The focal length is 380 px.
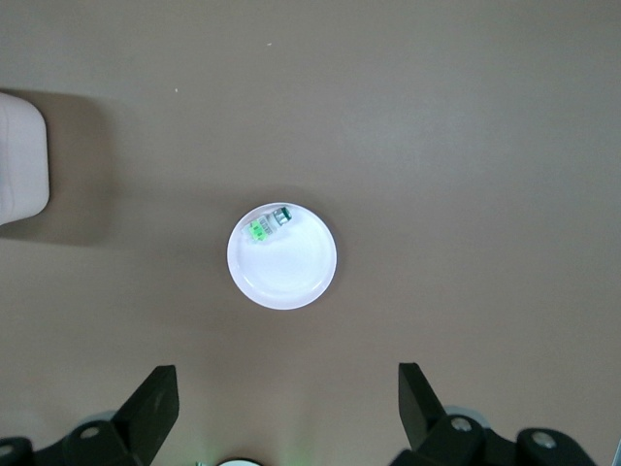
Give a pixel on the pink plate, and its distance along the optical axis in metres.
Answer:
[286, 277], 0.652 metres

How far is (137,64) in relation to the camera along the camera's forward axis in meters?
0.60

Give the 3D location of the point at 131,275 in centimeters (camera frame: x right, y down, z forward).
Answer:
(-32.6, 7.3, 67.3)

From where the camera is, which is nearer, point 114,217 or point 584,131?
point 584,131

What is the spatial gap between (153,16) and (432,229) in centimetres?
56.2

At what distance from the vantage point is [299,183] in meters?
0.62

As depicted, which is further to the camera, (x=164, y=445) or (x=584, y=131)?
(x=164, y=445)

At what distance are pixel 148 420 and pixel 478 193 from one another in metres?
0.60

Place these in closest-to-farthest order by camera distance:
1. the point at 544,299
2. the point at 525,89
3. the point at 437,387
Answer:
the point at 525,89
the point at 544,299
the point at 437,387

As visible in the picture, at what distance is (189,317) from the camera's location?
681 millimetres

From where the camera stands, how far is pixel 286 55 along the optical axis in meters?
0.59

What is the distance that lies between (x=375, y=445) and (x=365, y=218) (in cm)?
43.4

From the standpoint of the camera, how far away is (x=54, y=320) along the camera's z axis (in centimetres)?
70.0

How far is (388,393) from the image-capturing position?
26.97 inches

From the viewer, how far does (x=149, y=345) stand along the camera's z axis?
0.70 m

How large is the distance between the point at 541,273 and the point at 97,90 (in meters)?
0.80

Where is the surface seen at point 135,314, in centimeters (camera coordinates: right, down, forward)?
(-32.6, 14.6, 68.6)

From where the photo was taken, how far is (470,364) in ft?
2.18

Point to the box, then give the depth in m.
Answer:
(19, 155), 0.563 m
